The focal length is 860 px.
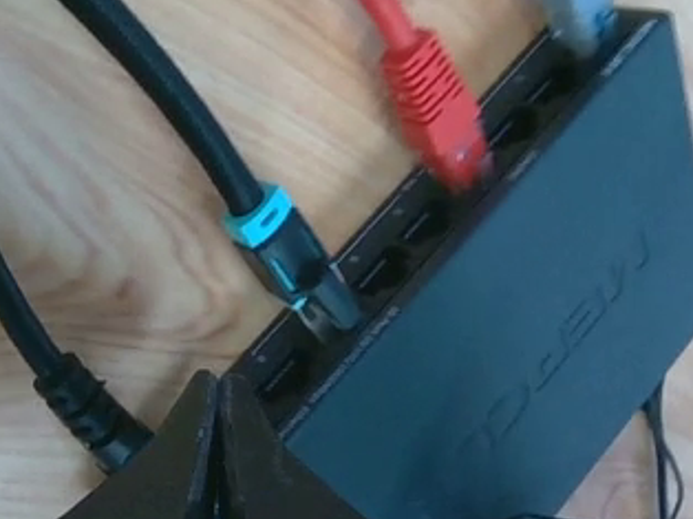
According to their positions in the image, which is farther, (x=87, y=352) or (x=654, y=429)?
(x=654, y=429)

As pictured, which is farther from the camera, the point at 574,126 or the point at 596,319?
the point at 596,319

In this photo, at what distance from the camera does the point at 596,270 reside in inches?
8.22

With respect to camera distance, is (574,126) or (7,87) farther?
(574,126)

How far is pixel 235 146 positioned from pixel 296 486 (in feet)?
0.220

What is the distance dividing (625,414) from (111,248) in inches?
6.02

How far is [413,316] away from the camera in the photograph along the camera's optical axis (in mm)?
171

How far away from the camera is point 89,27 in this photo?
126mm

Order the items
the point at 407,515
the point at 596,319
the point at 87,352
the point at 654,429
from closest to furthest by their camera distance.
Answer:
the point at 87,352
the point at 407,515
the point at 596,319
the point at 654,429

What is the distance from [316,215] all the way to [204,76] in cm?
4.1

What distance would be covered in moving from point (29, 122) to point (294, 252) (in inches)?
2.03

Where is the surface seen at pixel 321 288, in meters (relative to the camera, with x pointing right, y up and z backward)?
(-0.005, -0.005, -0.160)

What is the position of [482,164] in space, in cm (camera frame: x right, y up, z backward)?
(2.7, 1.9, -18.3)

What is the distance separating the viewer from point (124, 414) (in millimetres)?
148

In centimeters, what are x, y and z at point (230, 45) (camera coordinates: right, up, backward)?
(-2.1, 3.8, -15.2)

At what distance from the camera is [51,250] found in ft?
0.458

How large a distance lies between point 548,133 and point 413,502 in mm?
83

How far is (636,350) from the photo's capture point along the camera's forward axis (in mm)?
233

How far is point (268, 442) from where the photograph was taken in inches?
4.36

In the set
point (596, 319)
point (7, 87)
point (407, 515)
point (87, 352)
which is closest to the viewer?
point (7, 87)

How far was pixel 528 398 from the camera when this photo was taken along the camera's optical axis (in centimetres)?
20.5

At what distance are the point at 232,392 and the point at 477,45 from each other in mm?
103

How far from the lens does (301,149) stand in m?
0.171
